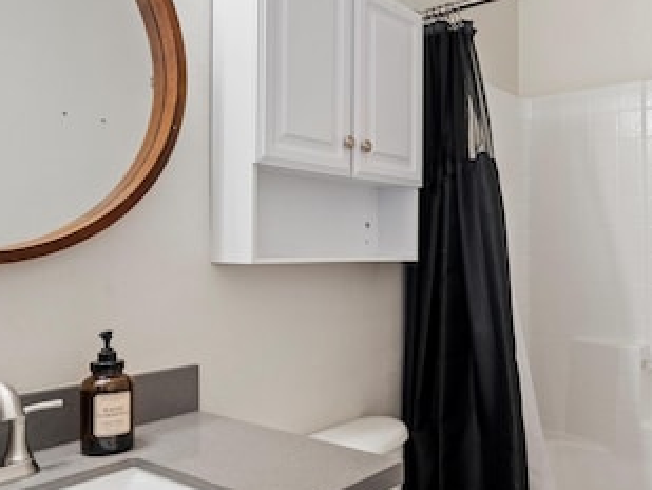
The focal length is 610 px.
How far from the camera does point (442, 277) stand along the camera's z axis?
1824mm

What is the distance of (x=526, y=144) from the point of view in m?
2.51

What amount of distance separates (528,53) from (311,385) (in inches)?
69.3

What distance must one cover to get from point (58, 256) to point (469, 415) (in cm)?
116

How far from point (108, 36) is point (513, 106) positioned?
1697 millimetres

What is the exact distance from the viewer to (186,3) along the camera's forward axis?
1.42 m

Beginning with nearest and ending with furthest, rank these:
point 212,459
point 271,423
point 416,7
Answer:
point 212,459 < point 271,423 < point 416,7

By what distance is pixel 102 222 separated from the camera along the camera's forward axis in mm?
1259

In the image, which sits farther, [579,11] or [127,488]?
[579,11]

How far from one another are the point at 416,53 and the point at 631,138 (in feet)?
3.38

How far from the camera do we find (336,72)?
1.50m

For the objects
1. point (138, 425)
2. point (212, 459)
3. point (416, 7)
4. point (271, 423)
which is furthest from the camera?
point (416, 7)

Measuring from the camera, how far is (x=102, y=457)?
3.68 ft

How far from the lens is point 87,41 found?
50.9 inches

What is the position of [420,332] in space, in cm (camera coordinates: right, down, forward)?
(30, 27, 184)

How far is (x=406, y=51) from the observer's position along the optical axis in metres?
1.68

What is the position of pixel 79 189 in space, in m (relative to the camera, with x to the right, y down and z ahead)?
(-0.45, -0.11, 1.27)

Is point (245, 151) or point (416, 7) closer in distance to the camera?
point (245, 151)

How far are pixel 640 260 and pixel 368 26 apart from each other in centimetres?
136

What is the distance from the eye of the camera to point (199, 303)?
1.44m

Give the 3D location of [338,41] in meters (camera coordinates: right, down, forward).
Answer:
(0.04, -0.50, 1.51)

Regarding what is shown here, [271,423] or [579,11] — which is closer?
[271,423]

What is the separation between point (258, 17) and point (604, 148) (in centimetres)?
152
